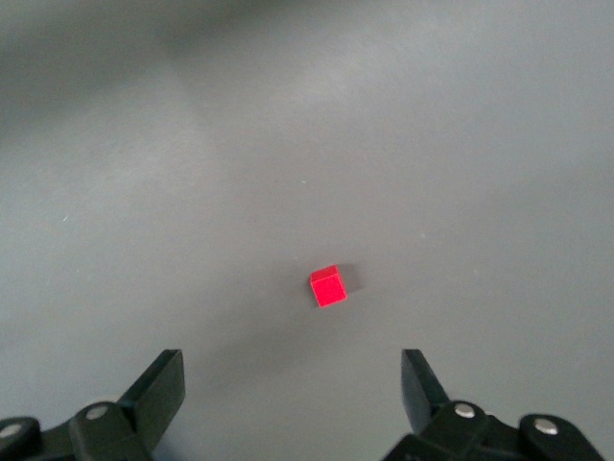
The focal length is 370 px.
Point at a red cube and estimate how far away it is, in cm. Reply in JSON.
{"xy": [327, 283], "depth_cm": 46.3}
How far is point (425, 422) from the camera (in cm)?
11.7
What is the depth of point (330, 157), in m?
0.459
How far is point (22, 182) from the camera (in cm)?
45.9
